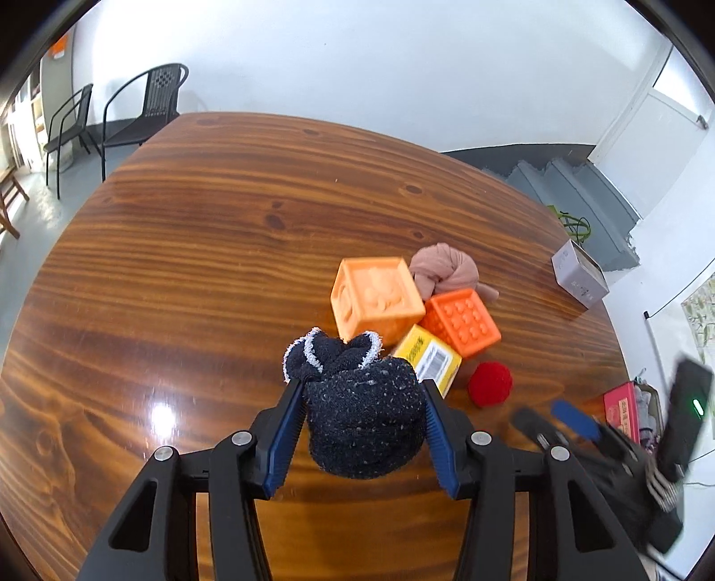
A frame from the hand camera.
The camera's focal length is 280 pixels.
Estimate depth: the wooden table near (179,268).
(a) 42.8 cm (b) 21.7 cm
b

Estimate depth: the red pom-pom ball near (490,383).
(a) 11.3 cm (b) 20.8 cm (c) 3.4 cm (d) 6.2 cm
b

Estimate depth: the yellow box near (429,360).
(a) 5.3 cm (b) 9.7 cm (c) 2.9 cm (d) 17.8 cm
d

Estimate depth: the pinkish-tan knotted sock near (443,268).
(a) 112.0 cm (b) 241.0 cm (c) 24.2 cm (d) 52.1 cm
c

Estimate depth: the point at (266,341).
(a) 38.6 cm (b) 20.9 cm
b

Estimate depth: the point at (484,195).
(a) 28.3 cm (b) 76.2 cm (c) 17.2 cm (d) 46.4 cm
d

